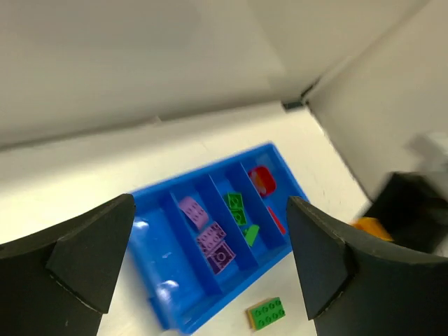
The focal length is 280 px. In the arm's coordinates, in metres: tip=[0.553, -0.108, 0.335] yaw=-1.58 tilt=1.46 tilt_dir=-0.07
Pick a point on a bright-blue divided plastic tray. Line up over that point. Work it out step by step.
Bright-blue divided plastic tray: pixel (187, 294)
Going straight down, the gripper lands at: (105, 286)
Gap right in the image ≈ 0.126 m
Gap up in the image ≈ -0.001 m
Image right, in the arm's axes = (cos(yaw), sin(yaw)) = (cos(-1.58), sin(-1.58)) = (-0.009, -1.000)
Image up, in the arm's axes = (-sin(yaw), cos(yaw)) = (1.000, -0.009)
Move = gap right × image right + gap up × image up = 0.126 × (-0.009, -1.000) + (-0.001) × (1.000, -0.009) = (-0.002, -0.126) m
Goal = tip + move = (0.553, -0.108) + (-0.002, -0.126) = (0.551, -0.234) m
Length of the move = √((-0.002)² + (-0.126)²) = 0.126 m
Lined up already (within 0.02 m)? 0.126 ≥ 0.02, so no
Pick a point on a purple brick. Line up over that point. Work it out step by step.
Purple brick: pixel (220, 258)
Going straight down, the gripper lands at: (105, 286)
Gap right in the image ≈ 0.168 m
Gap up in the image ≈ 0.055 m
Image right, in the arm's axes = (cos(yaw), sin(yaw)) = (cos(-1.58), sin(-1.58)) = (-0.009, -1.000)
Image up, in the arm's axes = (-sin(yaw), cos(yaw)) = (1.000, -0.009)
Move = gap right × image right + gap up × image up = 0.168 × (-0.009, -1.000) + 0.055 × (1.000, -0.009) = (0.053, -0.168) m
Goal = tip + move = (0.553, -0.108) + (0.053, -0.168) = (0.606, -0.276) m
Length of the move = √(0.053² + (-0.168)²) = 0.176 m
Lined up already (within 0.02 m)? 0.176 ≥ 0.02, so no
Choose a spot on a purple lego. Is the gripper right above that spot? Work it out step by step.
Purple lego: pixel (189, 206)
Going straight down, the gripper lands at: (105, 286)
Gap right in the image ≈ 0.110 m
Gap up in the image ≈ 0.141 m
Image right, in the arm's axes = (cos(yaw), sin(yaw)) = (cos(-1.58), sin(-1.58)) = (-0.009, -1.000)
Image up, in the arm's axes = (-sin(yaw), cos(yaw)) = (1.000, -0.009)
Move = gap right × image right + gap up × image up = 0.110 × (-0.009, -1.000) + 0.141 × (1.000, -0.009) = (0.140, -0.111) m
Goal = tip + move = (0.553, -0.108) + (0.140, -0.111) = (0.693, -0.219) m
Length of the move = √(0.140² + (-0.111)²) = 0.179 m
Lined up (within 0.02 m)? 0.179 ≥ 0.02, so no
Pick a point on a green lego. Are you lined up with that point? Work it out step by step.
Green lego: pixel (264, 313)
Going straight down, the gripper lands at: (105, 286)
Gap right in the image ≈ 0.263 m
Gap up in the image ≈ -0.023 m
Image right, in the arm's axes = (cos(yaw), sin(yaw)) = (cos(-1.58), sin(-1.58)) = (-0.009, -1.000)
Image up, in the arm's axes = (-sin(yaw), cos(yaw)) = (1.000, -0.009)
Move = gap right × image right + gap up × image up = 0.263 × (-0.009, -1.000) + (-0.023) × (1.000, -0.009) = (-0.025, -0.263) m
Goal = tip + move = (0.553, -0.108) + (-0.025, -0.263) = (0.528, -0.371) m
Length of the move = √((-0.025)² + (-0.263)²) = 0.264 m
Lined up (within 0.02 m)? 0.264 ≥ 0.02, so no
